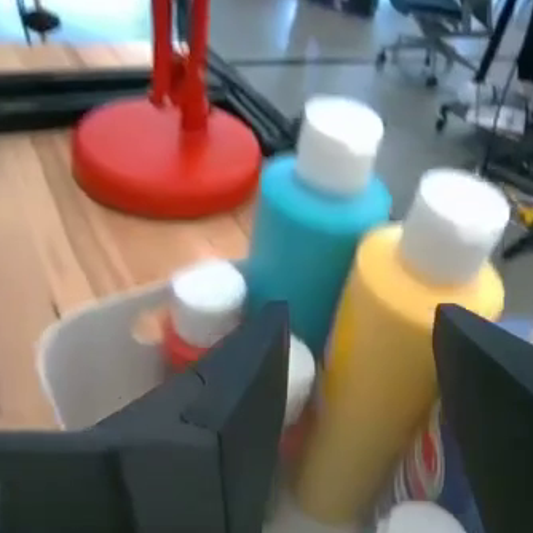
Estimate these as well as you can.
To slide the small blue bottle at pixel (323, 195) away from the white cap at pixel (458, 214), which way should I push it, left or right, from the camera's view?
left
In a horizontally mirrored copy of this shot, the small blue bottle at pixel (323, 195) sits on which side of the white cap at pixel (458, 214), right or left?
right
